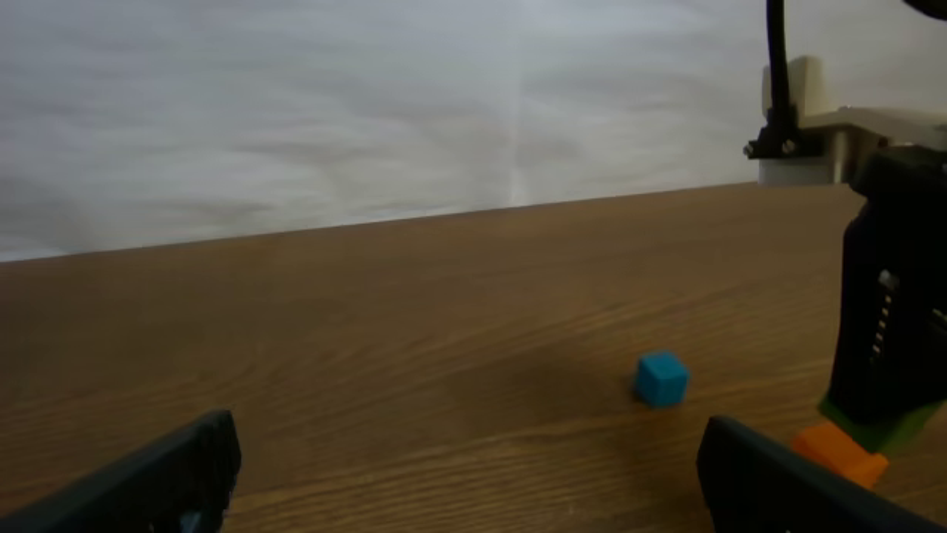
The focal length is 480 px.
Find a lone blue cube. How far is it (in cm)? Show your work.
Pixel: (662, 376)
Opposite edges: (634, 379), (688, 379)
Apparent size = 688 - 634 = 54 px
Physical size ≈ 3.8 cm
Depth = focal length × physical size / apparent size = 480 × 3.8 / 54 = 33.8 cm
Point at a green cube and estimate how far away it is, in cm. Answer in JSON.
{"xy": [878, 430], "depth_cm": 20.2}
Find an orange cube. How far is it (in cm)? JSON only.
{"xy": [836, 450], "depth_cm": 24.2}
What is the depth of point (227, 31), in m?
0.503
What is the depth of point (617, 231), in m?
0.617
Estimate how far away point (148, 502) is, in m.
0.074
